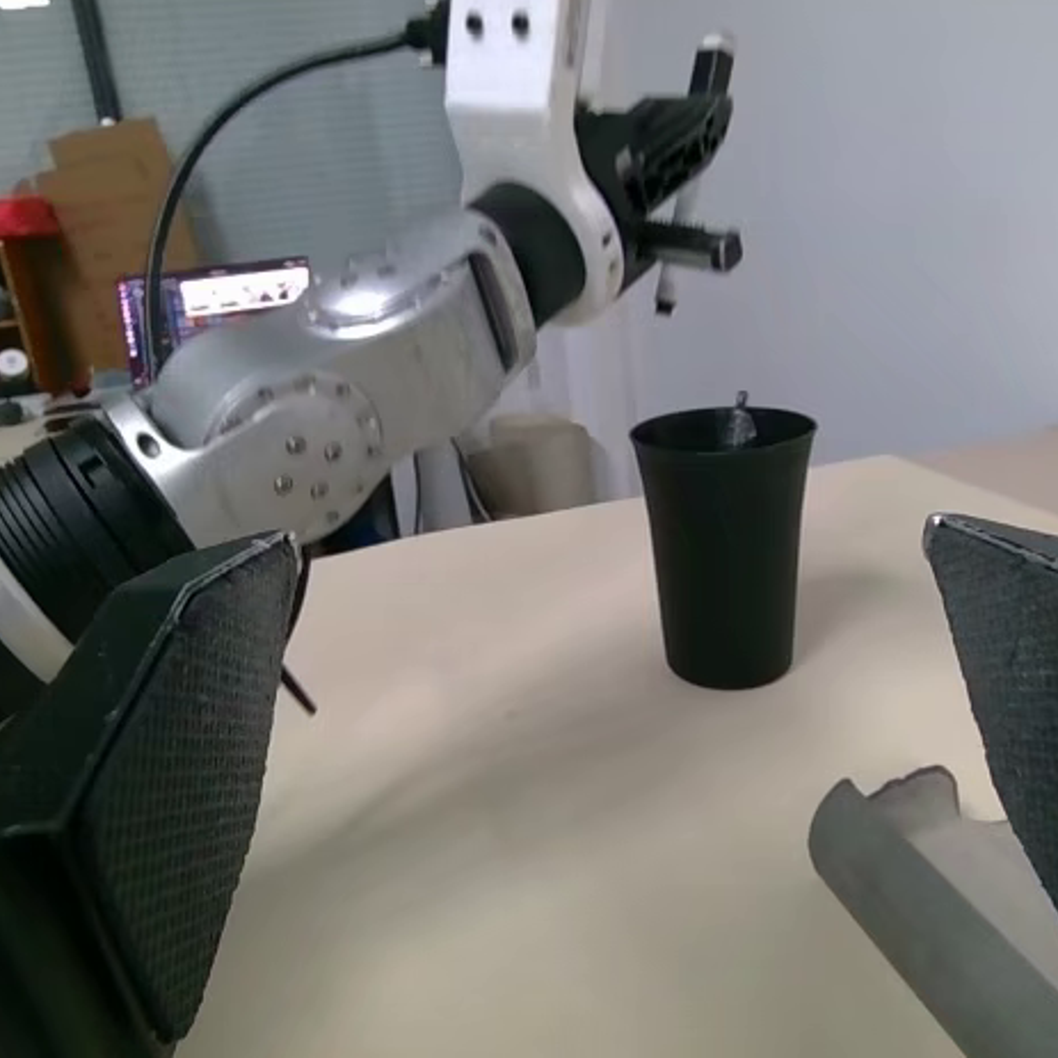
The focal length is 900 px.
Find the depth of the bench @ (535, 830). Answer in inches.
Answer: 13.0 in or so.
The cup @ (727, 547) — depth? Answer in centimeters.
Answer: The cup @ (727, 547) sits about 38.9 cm away.
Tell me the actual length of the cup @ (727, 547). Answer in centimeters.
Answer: I'd put the cup @ (727, 547) at 13.4 cm.
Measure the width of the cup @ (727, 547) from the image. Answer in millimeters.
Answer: It measures about 67 mm.
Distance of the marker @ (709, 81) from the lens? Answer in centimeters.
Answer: The camera is 34.0 cm from the marker @ (709, 81).
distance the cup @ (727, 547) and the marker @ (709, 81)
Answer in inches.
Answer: 7.3 in
